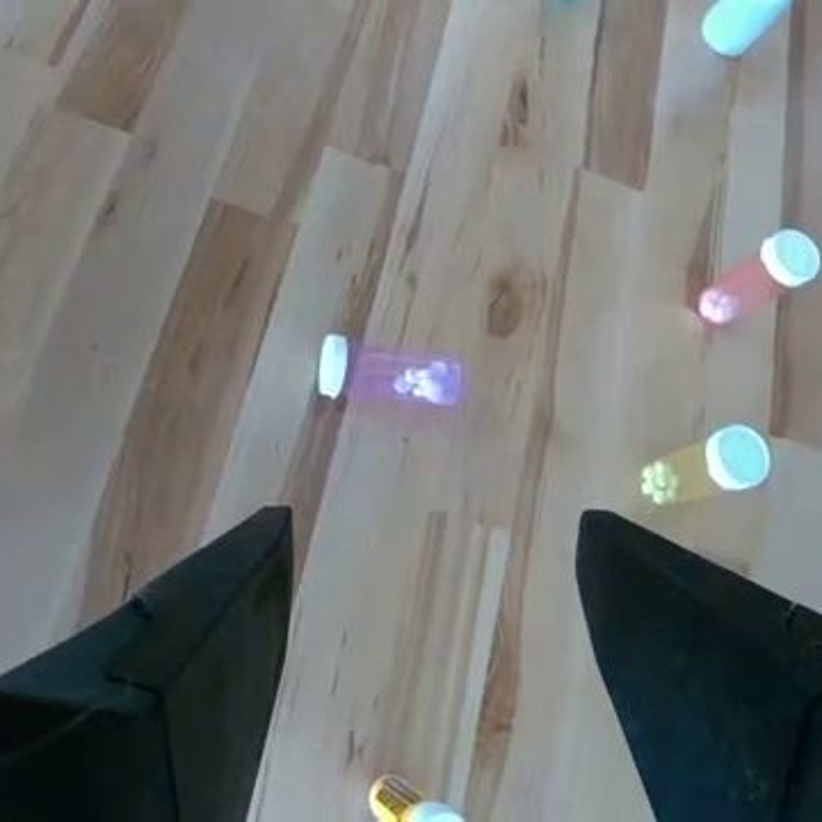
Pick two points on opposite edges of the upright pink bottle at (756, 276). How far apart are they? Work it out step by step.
Physical size ~ 6.6 cm
Edge pixels: (696, 308), (816, 245)
Size in pixels = sqrt((816 - 696)**2 + (308 - 245)**2) = 136 px
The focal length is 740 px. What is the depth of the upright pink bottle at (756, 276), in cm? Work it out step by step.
Distance = focal length * physical size / size in pixels = 740 * 6.6 / 136 = 35.9 cm
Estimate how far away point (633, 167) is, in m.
0.419
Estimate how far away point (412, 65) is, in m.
0.403
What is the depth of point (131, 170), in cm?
34.7
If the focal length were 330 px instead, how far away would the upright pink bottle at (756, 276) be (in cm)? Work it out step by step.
Distance = focal length * physical size / size in pixels = 330 * 6.6 / 136 = 16.0 cm
